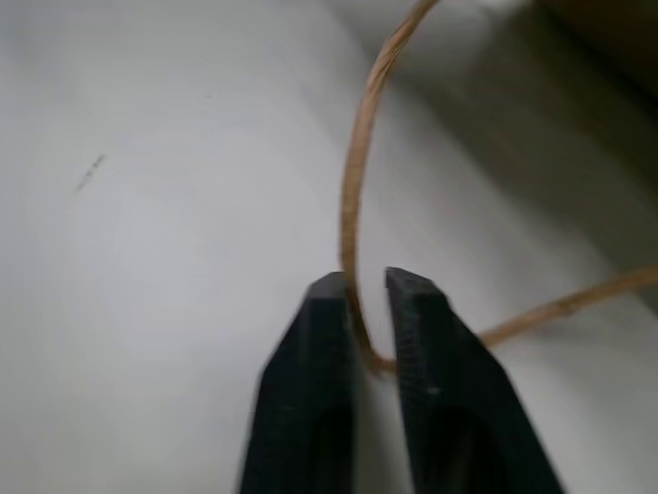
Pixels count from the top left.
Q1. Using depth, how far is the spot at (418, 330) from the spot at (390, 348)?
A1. I get 1.0 inches.

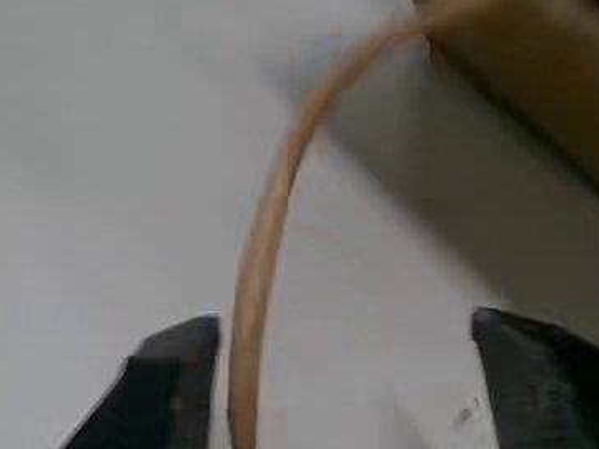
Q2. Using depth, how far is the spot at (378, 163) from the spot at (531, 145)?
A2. I get 2.5 inches.

